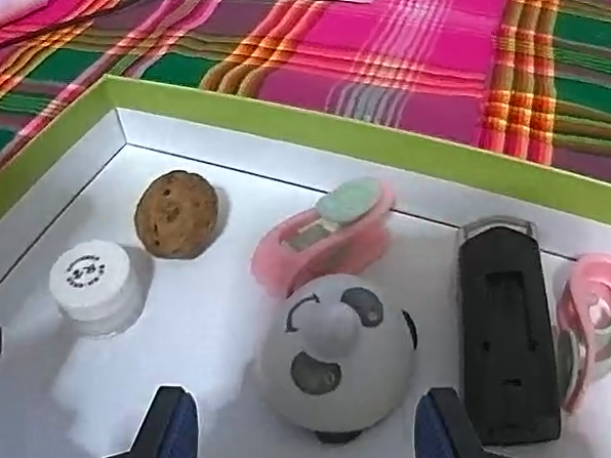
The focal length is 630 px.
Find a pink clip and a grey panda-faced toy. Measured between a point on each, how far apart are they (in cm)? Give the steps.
Pink clip: at (598, 304), depth ≈ 16.4 cm
Grey panda-faced toy: at (341, 351), depth ≈ 15.8 cm
Difference in the image plane ≈ 7.4 cm
Depth difference = 16.4 - 15.8 = 0.6 cm
Distance = √(difference in the image plane² + depth difference²) = √(7.4² + 0.6²) = 7.4 cm
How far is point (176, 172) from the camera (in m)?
0.205
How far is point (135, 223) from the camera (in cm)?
20.4
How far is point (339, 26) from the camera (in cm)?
32.1
